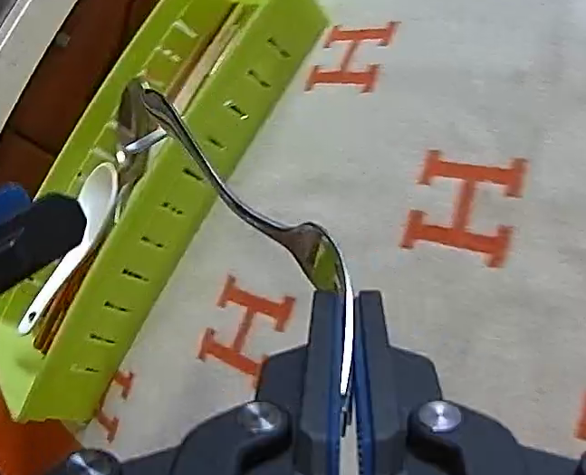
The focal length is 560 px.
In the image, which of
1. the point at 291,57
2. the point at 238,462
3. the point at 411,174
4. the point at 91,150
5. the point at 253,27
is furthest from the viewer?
the point at 91,150

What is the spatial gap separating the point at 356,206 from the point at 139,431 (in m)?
0.162

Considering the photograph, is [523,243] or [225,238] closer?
[523,243]

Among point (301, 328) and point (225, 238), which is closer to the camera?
point (301, 328)

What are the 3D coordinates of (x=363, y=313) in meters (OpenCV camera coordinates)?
(0.015, 0.016, 0.115)

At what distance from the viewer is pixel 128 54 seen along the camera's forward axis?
0.341 metres

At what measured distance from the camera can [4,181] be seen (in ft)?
1.456

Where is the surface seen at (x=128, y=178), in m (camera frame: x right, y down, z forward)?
(-0.104, -0.035, 0.336)

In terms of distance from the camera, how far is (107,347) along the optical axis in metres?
0.290

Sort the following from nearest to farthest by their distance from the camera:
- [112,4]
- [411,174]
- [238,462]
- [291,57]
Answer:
[238,462] < [411,174] < [291,57] < [112,4]

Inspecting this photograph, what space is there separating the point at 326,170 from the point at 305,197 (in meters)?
0.016

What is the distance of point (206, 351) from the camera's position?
0.265 m

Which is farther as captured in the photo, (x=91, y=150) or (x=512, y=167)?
(x=91, y=150)

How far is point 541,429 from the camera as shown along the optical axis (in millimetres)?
161

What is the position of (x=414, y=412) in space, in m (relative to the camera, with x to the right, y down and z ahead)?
(0.019, 0.028, 0.084)

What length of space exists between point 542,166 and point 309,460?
0.520 feet

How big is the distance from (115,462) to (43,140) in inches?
17.72

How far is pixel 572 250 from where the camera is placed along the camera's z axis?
175 millimetres

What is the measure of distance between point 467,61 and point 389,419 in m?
0.193

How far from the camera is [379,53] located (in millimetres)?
266

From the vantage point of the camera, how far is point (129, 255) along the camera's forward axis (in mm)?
275

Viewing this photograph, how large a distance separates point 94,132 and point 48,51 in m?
0.155

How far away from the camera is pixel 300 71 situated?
0.298 m
